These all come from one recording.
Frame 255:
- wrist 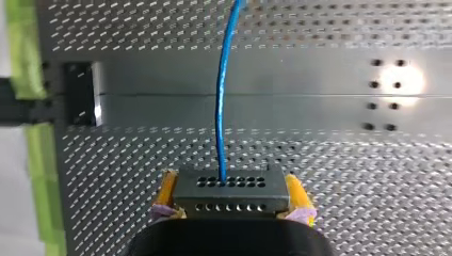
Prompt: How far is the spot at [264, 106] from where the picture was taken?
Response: ~47.8 centimetres

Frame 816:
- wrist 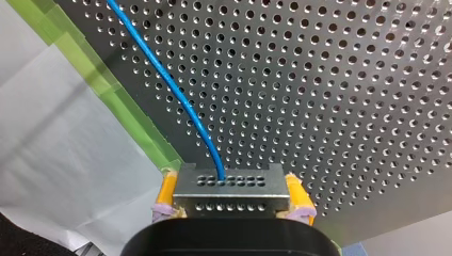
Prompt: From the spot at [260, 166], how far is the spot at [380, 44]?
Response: ~20.0 centimetres

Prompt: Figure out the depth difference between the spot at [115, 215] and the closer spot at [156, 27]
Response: ~19.5 centimetres

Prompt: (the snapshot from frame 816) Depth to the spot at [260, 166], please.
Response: ~42.6 centimetres

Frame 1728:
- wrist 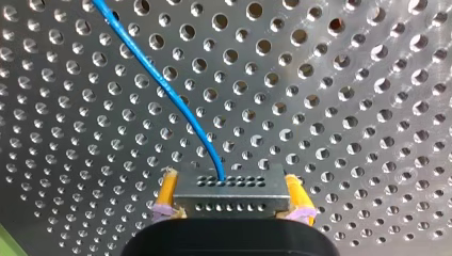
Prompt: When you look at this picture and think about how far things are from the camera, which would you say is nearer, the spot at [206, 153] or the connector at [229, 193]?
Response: The connector at [229, 193]

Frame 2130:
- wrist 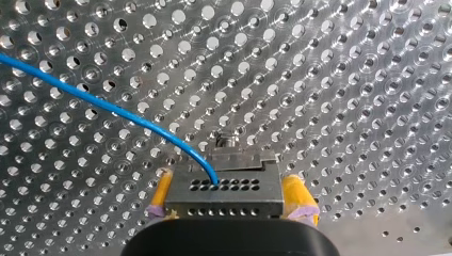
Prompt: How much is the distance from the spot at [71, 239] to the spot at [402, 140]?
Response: ~30.5 centimetres

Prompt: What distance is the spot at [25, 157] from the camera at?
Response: ~26.2 centimetres

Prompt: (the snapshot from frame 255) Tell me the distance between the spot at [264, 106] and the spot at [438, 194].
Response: ~28.8 centimetres

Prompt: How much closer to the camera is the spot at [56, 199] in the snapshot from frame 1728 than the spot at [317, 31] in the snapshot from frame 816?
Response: 5.4 centimetres

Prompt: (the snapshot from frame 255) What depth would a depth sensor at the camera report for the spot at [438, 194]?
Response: ~47.6 centimetres

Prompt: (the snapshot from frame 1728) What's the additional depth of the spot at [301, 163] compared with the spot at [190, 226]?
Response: ~13.9 centimetres

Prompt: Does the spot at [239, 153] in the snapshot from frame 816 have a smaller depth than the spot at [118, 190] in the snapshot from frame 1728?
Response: No

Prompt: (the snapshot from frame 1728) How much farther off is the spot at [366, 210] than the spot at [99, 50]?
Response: ~4.4 centimetres

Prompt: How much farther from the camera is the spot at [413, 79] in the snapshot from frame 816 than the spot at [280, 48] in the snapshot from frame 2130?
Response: 10.9 centimetres

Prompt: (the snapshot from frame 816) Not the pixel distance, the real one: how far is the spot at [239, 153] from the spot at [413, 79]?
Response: ~21.4 centimetres

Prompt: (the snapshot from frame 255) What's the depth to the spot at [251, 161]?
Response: ~50.2 centimetres

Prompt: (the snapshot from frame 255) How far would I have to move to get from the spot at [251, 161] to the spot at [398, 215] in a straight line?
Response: ~23.6 centimetres

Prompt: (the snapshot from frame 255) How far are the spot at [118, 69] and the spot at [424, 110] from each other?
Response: ~45.2 centimetres

